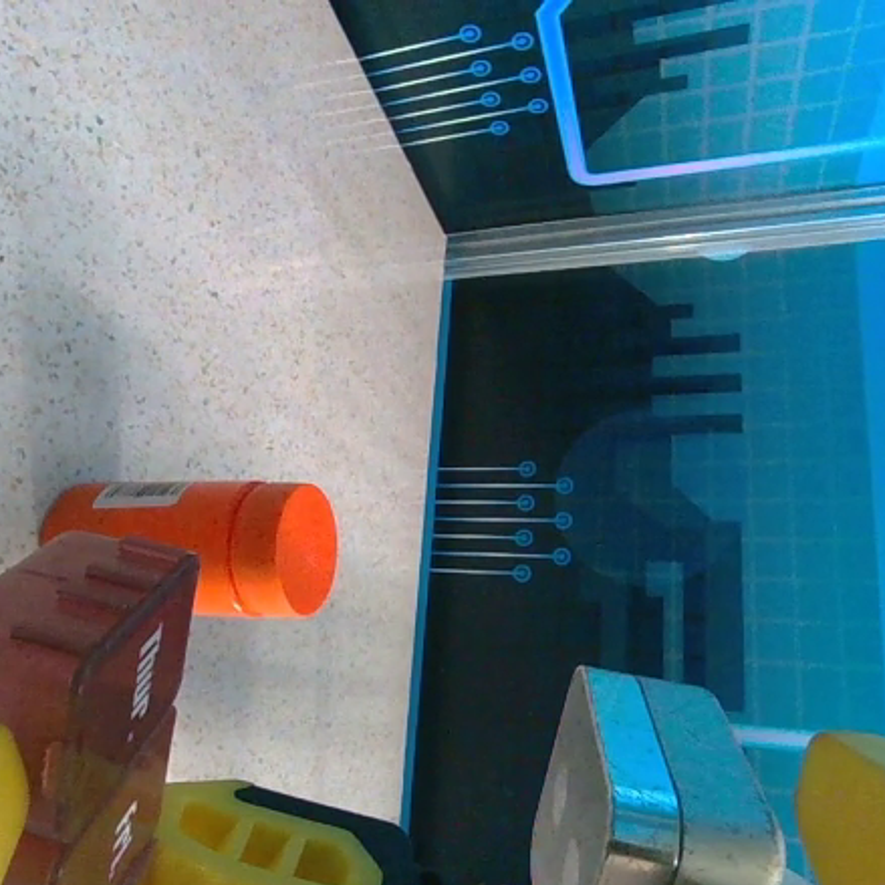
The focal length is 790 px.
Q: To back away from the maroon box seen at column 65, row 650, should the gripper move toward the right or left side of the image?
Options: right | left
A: right
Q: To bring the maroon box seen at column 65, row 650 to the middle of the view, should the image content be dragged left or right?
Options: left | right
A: right
